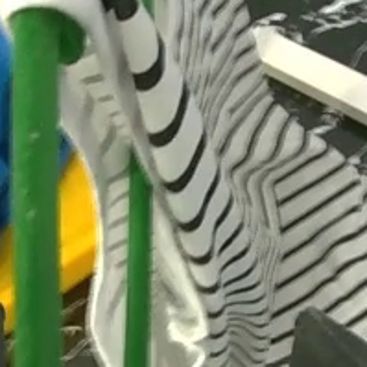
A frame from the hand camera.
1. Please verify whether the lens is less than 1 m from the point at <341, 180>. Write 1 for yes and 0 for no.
1
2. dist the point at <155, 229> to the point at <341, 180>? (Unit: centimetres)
Estimated: 38 cm.
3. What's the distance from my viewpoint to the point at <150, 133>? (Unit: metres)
That's 0.17 m.
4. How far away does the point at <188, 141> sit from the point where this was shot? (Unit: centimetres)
18 cm, roughly.
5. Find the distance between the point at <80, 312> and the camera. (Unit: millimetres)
Estimated at 562 mm.
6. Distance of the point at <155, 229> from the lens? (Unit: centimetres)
About 21 cm.
